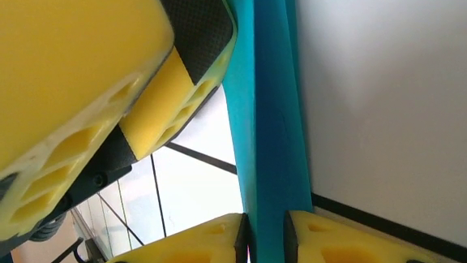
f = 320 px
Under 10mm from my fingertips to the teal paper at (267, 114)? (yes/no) no
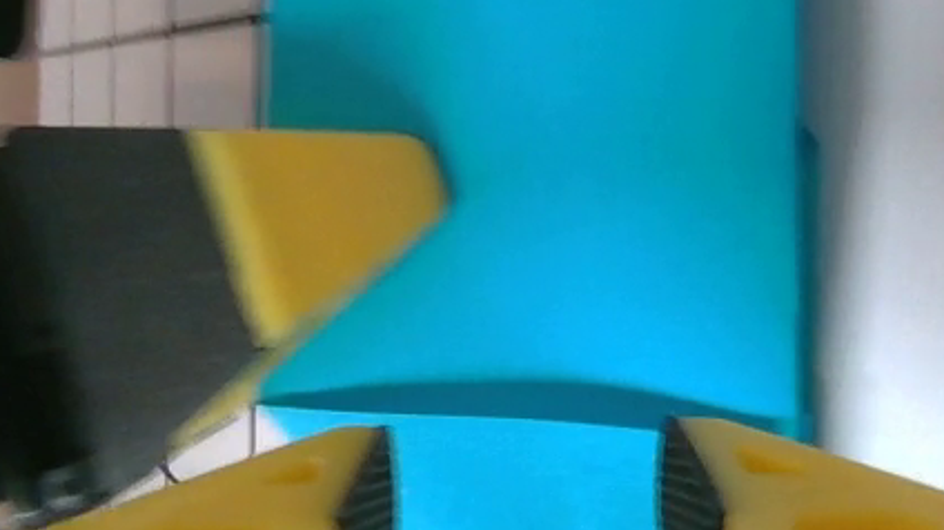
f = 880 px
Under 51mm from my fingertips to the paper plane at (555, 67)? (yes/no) no
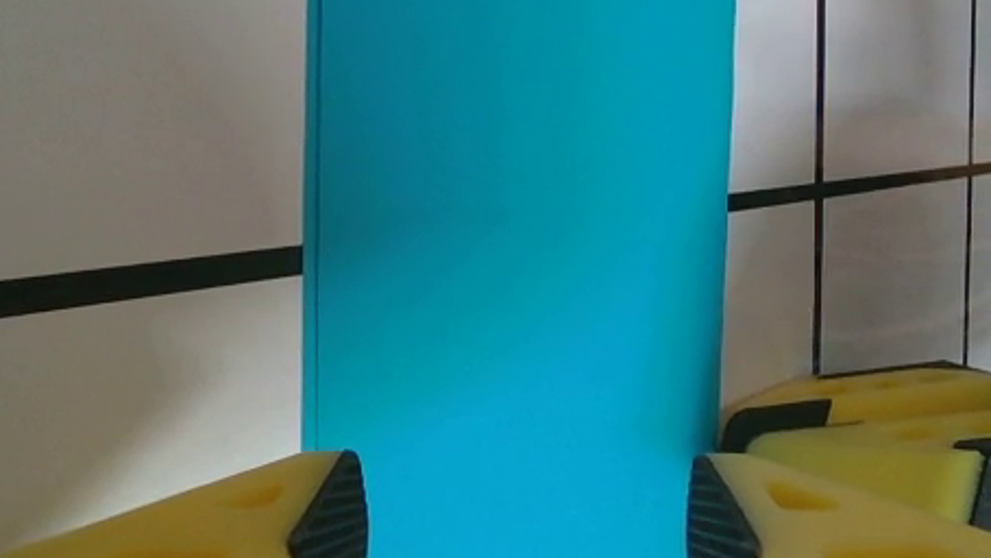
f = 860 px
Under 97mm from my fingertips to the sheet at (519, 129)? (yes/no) yes
